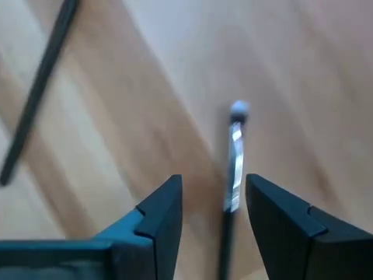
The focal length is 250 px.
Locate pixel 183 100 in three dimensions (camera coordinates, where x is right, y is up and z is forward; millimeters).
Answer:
(-1, 20, 124)

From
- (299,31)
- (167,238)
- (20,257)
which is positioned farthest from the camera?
(299,31)

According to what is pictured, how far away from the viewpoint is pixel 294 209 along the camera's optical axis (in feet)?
0.229

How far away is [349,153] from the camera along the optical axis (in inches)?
4.63

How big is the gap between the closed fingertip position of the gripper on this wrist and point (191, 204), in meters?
0.025

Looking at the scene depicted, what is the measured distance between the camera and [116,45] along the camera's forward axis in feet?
0.414

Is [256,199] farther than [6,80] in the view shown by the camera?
No

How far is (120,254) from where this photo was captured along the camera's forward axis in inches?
1.44

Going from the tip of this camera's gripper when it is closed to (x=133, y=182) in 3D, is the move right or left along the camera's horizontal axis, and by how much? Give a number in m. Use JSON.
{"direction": "left", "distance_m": 0.041}

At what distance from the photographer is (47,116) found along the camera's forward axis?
0.131 metres

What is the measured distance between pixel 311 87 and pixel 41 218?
0.500 ft

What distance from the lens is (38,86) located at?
13.0 cm

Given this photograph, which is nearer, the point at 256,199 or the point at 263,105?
the point at 256,199

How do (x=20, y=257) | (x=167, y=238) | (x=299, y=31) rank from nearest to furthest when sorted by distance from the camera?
(x=20, y=257) < (x=167, y=238) < (x=299, y=31)

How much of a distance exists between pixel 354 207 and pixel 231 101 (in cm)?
7.9

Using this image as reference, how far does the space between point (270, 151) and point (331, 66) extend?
50 millimetres

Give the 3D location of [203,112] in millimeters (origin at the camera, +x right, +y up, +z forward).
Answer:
(8, 13, 124)

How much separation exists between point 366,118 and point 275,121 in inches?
1.69

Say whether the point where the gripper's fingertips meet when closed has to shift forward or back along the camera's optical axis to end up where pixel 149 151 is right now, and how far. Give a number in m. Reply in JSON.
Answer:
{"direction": "forward", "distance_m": 0.018}

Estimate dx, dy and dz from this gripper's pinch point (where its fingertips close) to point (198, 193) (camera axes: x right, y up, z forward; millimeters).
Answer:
(-8, -8, 17)

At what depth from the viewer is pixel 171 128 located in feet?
0.411

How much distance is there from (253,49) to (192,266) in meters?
0.112

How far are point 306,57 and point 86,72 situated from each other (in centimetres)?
10.8

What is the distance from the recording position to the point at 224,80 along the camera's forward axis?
12.2 centimetres

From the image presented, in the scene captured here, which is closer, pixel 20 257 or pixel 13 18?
pixel 20 257

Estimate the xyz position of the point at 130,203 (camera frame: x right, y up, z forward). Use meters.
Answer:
(-0.028, -0.032, 0.129)

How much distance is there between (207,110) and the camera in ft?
0.404
